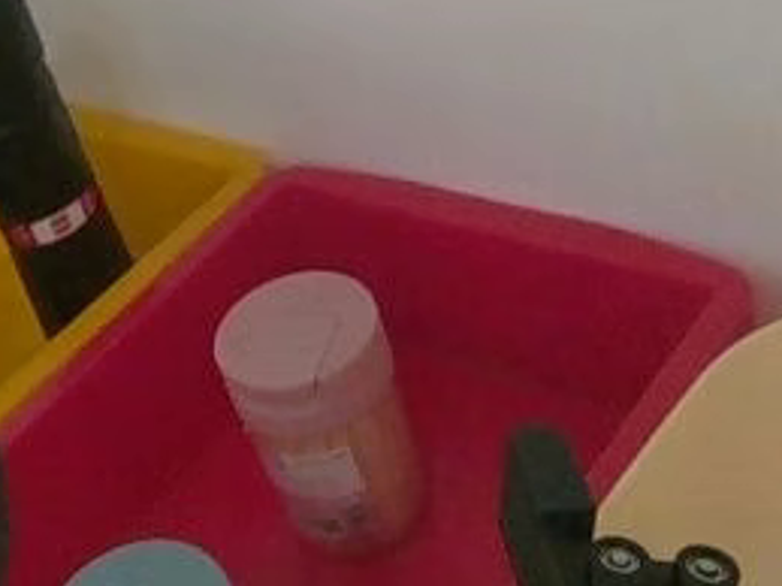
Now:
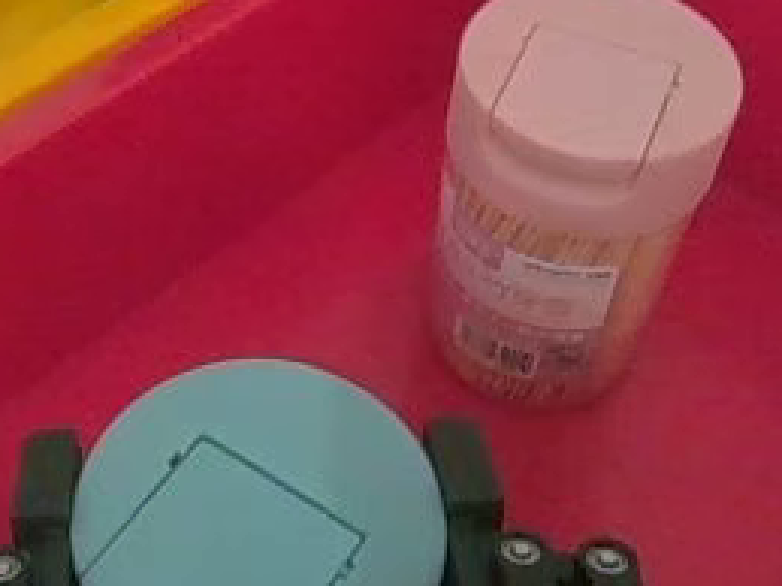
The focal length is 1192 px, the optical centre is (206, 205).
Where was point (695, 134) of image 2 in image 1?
[348, 352]
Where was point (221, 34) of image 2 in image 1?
[95, 368]
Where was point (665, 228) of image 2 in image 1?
[364, 414]
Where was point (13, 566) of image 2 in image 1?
on the gripper
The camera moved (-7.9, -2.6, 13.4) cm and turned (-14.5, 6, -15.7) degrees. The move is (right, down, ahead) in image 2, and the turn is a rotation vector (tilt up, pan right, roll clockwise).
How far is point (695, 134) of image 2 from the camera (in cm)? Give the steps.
Same point in image 1: (348, 352)
Lens distortion: small
Without the rotation = (348, 352) rotated by (14.5, -6, 15.7) degrees = (220, 68)
Disparity in x = 220 - 695 = -475 px
Pixels from centre = 220 - 206 = 14 px
Depth = (focal length · move right - pixels from centre · move ahead) / disparity = (1192 · (-7.9) - 14 · 13.4) / (-475) = (-9416.8 - 187.6) / (-475) = -9604.4 / (-475) = 20.2 cm
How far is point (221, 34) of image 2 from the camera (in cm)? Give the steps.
Same point in image 1: (95, 368)
Lens distortion: small
Without the rotation = (95, 368) rotated by (14.5, -6, 15.7) degrees = (-31, 14)
Disparity in x = -31 - 221 = -252 px
Pixels from centre = -31 - 206 = -237 px
Depth = (focal length · move right - pixels from centre · move ahead) / disparity = (1192 · (-7.9) - (-237) · 13.4) / (-252) = (-9416.8 - (-3175.8)) / (-252) = -6241 / (-252) = 24.8 cm
